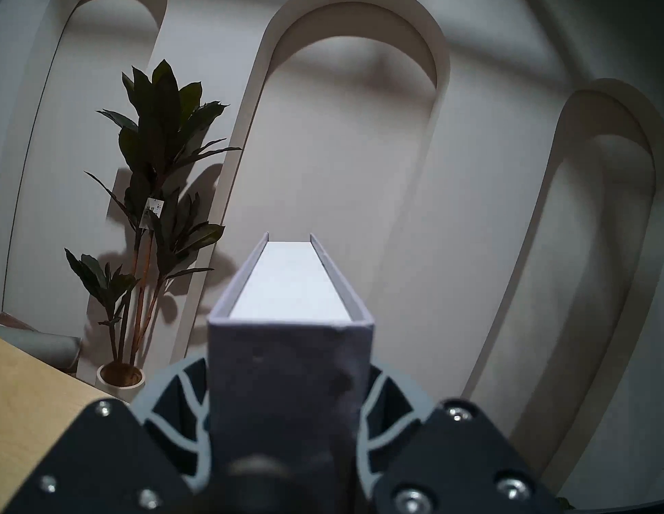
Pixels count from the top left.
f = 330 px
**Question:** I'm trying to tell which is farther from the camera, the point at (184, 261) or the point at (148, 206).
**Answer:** The point at (184, 261) is further away.

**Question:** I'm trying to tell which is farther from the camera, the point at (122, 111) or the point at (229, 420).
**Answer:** The point at (122, 111) is further away.

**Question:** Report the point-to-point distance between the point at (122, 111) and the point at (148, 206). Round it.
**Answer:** Best guess: 74 cm.

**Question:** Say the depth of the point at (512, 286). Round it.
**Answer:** About 159 cm from the camera.

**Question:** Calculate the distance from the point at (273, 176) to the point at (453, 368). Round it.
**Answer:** That's roughly 118 cm.

